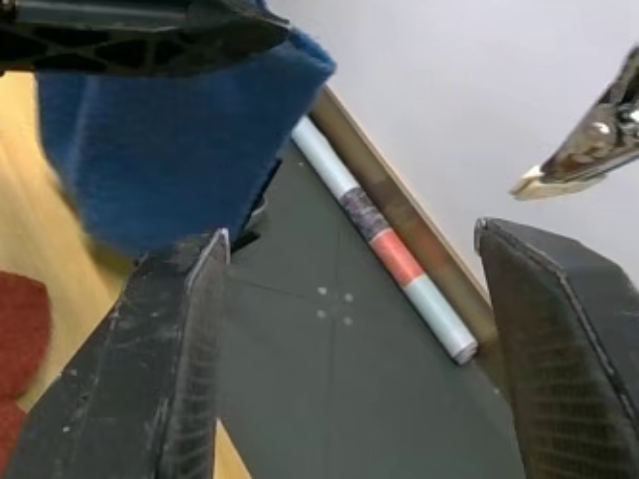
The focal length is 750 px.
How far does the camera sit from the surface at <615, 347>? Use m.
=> Its depth is about 0.070 meters.
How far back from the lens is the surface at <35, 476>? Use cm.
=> It's about 6.0 centimeters away.
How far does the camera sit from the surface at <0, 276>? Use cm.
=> About 31.9 centimeters from the camera.
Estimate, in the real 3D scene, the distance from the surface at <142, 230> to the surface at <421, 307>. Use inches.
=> Best guess: 36.5 inches.
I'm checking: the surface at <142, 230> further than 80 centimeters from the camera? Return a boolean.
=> false
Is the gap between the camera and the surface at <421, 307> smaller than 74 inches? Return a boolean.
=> true
